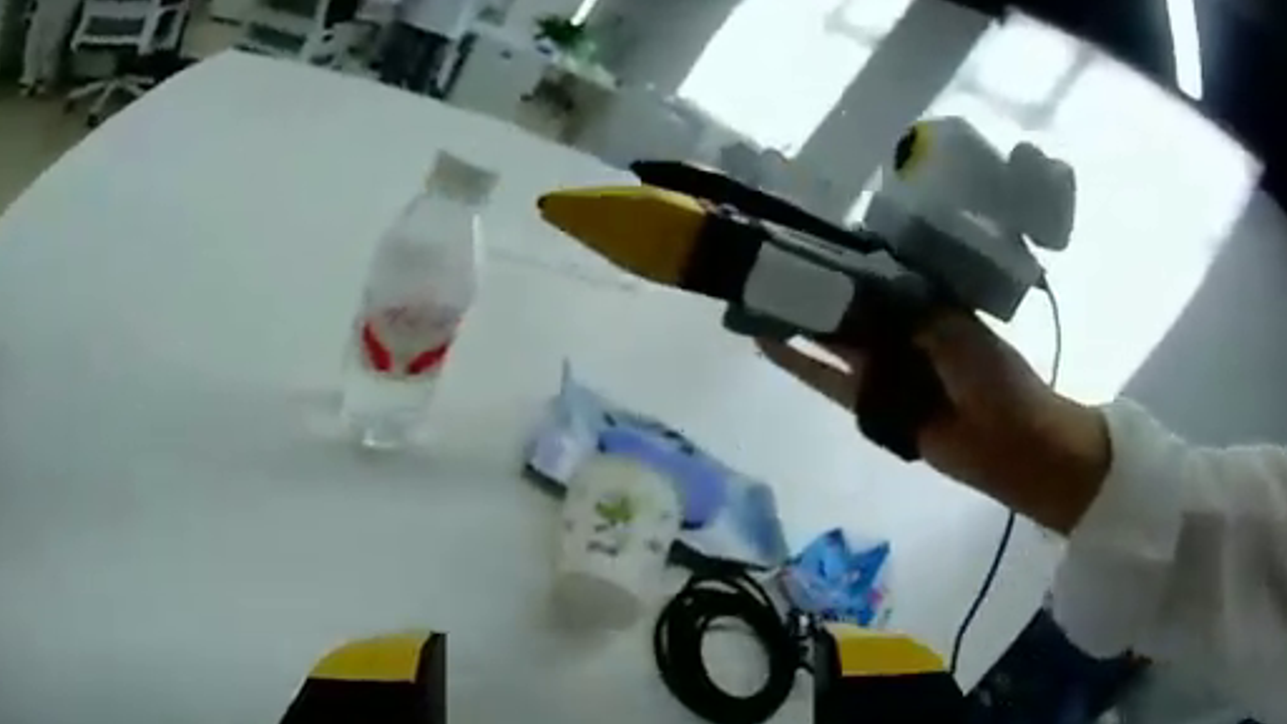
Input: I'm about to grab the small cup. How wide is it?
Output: 5.9 cm
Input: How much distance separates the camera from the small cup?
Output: 28.4 cm
